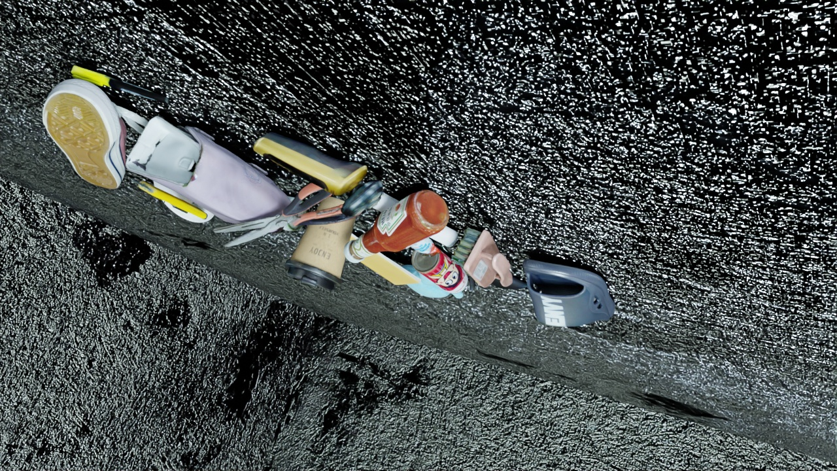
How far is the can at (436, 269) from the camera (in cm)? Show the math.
Edge pixels: (415, 251), (466, 286)
Actual span across the line of sight ≈ 11.1 cm
Span in the image = sqrt((466 - 415)^2 + (286 - 251)^2) = 62 px
Focal length ≈ 600 px
Distance from the camera = focal length * actual span / span in the image = 600 * 11.1 / 62 = 107.4 cm
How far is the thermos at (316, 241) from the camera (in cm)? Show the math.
Edge pixels: (342, 200), (297, 279)
Actual span across the line of sight ≈ 14.4 cm
Span in the image = sqrt((342 - 297)^2 + (279 - 200)^2) = 91 px
Distance from the camera = focal length * actual span / span in the image = 600 * 14.4 / 91 = 94.9 cm
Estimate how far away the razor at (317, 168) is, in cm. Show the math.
Edge pixels: (282, 211), (366, 172)
Actual span across the line of sight ≈ 11.5 cm
Span in the image = sqrt((366 - 282)^2 + (211 - 172)^2) = 93 px
Distance from the camera = focal length * actual span / span in the image = 600 * 11.5 / 93 = 74.2 cm
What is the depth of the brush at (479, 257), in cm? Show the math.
Edge pixels: (465, 231), (512, 282)
Actual span across the line of sight ≈ 10.4 cm
Span in the image = sqrt((512 - 465)^2 + (282 - 231)^2) = 69 px
Distance from the camera = focal length * actual span / span in the image = 600 * 10.4 / 69 = 90.4 cm
